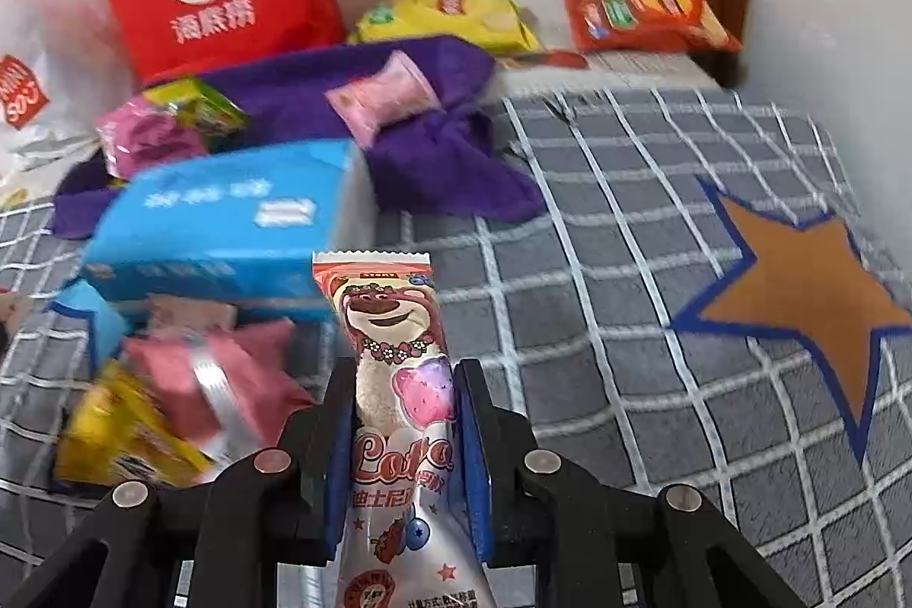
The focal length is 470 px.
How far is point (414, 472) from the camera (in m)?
0.093
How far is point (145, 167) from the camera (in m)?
0.297
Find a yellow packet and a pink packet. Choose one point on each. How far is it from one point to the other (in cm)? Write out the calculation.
Yellow packet: pixel (480, 18), depth ~ 42.8 cm
Pink packet: pixel (400, 90), depth ~ 33.5 cm
Difference in the image plane ~ 14.0 cm
Depth difference = 42.8 - 33.5 = 9.3 cm
Straight-line distance = sqrt(difference in the image plane**2 + depth difference**2) = sqrt(14.0**2 + 9.3**2) = 16.8 cm
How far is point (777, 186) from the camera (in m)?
0.253
